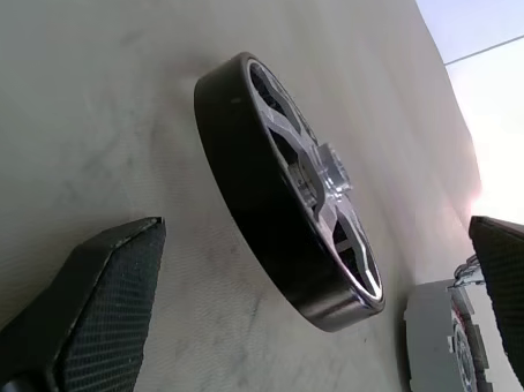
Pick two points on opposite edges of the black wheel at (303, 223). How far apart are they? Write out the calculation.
Physical span: about 7.6 cm
Opposite edges: (224, 63), (353, 322)
Apparent span = sqrt((353 - 224)^2 + (322 - 63)^2) = 289 px
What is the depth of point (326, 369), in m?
0.170
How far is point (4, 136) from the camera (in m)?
0.086
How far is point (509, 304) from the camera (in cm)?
8.5
